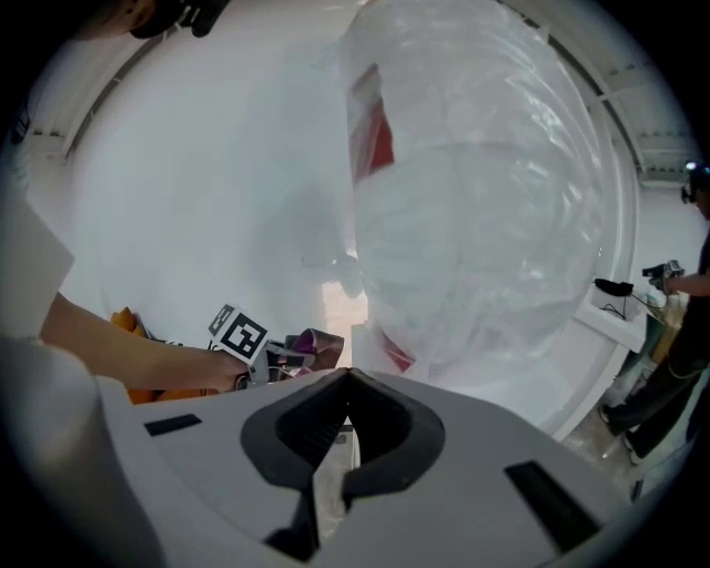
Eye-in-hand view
1. Along the viewing direction, how far away is pixel (x=332, y=232)? A rough figure will do.
18 inches
2. What's the z-distance of pixel (x=323, y=188) from the camera? A rough figure will do.
17 inches
3. i need the depth for pixel (x=264, y=375)
A rough figure will do.
9 inches
4. Estimate the camera's range to pixel (x=310, y=242). A rough figure will do.
19 inches
5. how far is pixel (x=283, y=326) from pixel (x=353, y=262) in real life
A rough figure will do.
13 inches
6. Find which of pixel (x=321, y=225) and pixel (x=283, y=326) lies farther from the camera.
pixel (x=283, y=326)
7. depth of pixel (x=353, y=262)
A rough figure will do.
19 inches
